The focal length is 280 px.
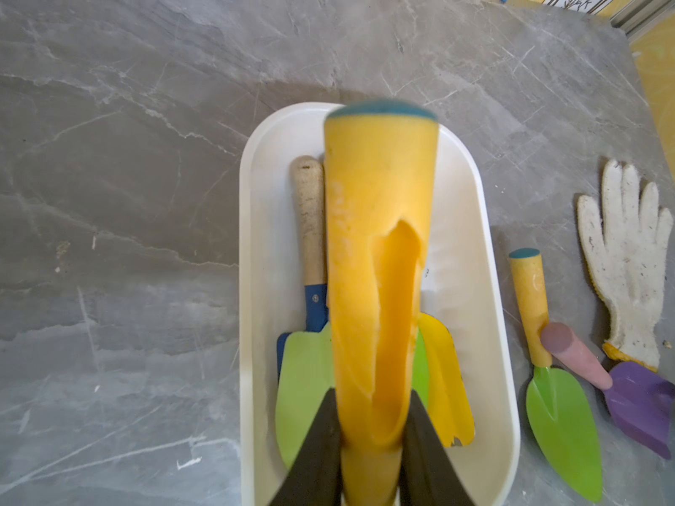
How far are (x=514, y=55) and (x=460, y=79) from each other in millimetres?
101

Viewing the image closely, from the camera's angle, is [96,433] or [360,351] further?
[96,433]

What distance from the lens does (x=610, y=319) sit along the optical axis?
0.945 ft

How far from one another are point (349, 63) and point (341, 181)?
0.863ft

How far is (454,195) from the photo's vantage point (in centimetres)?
21.6

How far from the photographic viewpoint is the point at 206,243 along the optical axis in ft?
0.70

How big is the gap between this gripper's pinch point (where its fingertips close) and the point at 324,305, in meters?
0.11

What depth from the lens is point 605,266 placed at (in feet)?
0.95

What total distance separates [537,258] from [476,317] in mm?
87

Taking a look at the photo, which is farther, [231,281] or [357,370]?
[231,281]

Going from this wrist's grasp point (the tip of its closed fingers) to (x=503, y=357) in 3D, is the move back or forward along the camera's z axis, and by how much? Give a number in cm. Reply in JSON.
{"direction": "forward", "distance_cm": 8.0}

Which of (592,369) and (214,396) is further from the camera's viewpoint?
(592,369)

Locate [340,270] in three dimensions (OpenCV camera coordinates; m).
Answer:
(0.001, 0.004, 0.064)

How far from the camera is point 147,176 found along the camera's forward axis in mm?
214

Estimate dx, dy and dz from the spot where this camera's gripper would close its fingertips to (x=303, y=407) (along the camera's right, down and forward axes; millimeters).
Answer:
(-31, 48, 98)

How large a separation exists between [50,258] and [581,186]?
1.618 feet

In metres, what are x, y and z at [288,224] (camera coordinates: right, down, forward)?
(-0.037, -0.022, 0.227)

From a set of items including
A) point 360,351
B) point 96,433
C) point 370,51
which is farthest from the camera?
point 370,51

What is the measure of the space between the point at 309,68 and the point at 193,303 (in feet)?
0.69

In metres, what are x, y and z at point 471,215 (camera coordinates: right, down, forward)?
(0.101, -0.027, 0.201)

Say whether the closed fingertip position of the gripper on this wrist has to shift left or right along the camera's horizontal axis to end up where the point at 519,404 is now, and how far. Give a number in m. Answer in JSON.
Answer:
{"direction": "right", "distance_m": 0.159}

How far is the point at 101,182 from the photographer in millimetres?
207

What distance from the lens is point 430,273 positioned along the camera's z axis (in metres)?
0.24

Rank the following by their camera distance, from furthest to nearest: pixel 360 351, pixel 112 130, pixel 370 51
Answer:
1. pixel 370 51
2. pixel 112 130
3. pixel 360 351

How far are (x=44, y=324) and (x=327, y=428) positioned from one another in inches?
8.12

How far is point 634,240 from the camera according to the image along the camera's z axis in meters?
0.30

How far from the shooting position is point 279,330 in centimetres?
21.3
